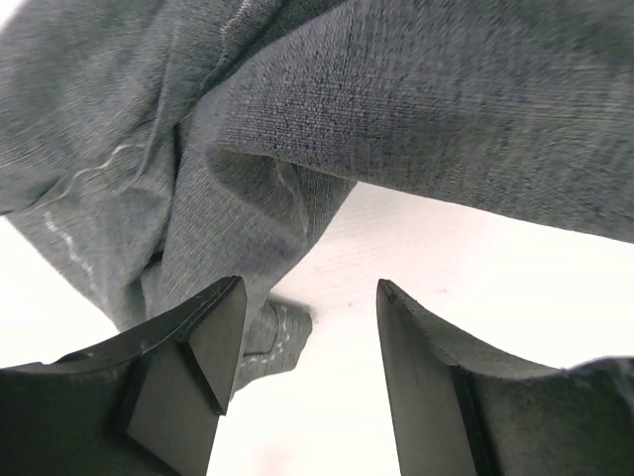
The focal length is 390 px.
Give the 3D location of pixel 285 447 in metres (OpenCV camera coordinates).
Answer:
(-0.033, 0.215, 0.396)

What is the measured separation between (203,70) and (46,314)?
0.660 feet

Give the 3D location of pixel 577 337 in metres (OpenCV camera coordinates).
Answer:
(0.212, 0.084, 0.317)

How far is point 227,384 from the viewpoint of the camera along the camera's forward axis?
12.8cm

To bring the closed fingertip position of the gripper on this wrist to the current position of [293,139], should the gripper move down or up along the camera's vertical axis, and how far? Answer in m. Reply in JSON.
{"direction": "up", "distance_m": 0.052}

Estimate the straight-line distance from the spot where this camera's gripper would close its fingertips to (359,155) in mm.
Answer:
50

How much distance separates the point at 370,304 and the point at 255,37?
182 mm

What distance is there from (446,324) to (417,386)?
0.020 m

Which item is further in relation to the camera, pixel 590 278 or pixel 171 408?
pixel 590 278

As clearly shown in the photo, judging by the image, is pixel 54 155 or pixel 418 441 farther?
pixel 54 155

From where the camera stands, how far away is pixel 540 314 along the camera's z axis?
0.296 meters

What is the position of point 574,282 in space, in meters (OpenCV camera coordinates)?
(0.182, 0.033, 0.276)

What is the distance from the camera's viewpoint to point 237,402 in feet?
1.108

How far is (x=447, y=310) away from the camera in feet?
0.932

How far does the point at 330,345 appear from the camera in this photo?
299 millimetres

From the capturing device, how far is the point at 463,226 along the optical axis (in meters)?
0.238

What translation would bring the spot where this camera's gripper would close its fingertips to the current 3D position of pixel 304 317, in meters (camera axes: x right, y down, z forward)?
(-0.005, 0.039, 0.119)

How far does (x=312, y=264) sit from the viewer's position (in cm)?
24.8

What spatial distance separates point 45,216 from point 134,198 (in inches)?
2.15

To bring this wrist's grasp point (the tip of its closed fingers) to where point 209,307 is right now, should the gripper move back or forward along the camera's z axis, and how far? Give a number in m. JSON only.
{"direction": "back", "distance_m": 0.040}

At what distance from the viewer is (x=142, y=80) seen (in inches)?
6.73

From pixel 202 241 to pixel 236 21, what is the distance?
10.0 cm

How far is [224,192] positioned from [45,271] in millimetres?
140

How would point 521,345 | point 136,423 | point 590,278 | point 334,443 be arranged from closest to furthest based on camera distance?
point 136,423 → point 590,278 → point 521,345 → point 334,443

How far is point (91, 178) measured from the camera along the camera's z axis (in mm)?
195

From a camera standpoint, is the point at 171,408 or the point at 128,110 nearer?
the point at 171,408

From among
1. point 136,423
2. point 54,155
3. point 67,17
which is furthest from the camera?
point 54,155
